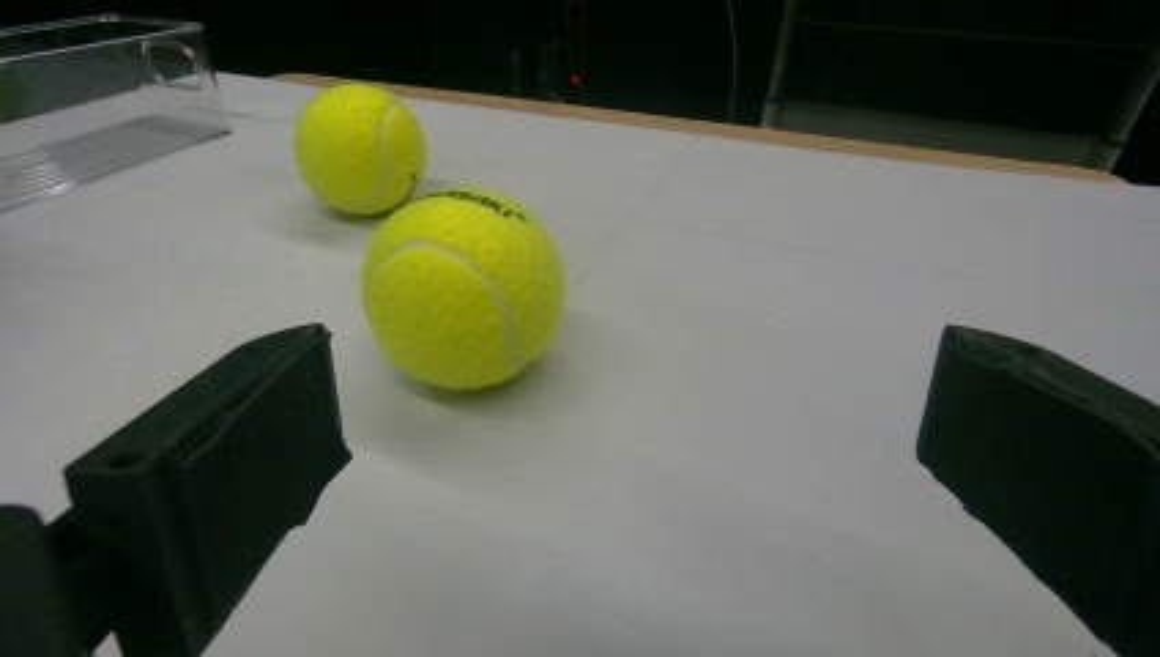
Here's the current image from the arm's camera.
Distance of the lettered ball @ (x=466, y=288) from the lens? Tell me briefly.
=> The distance from the camera to the lettered ball @ (x=466, y=288) is 17.1 centimetres.
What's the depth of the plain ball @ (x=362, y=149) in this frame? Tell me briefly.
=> Seen from the camera, the plain ball @ (x=362, y=149) lies at a depth of 28.5 centimetres.
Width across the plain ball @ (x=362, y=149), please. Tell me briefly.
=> The real-world width of the plain ball @ (x=362, y=149) is close to 6.1 centimetres.
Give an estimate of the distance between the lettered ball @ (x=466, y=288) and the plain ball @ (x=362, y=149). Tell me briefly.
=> Measured in 3D, the distance from the lettered ball @ (x=466, y=288) to the plain ball @ (x=362, y=149) is 15.4 centimetres.
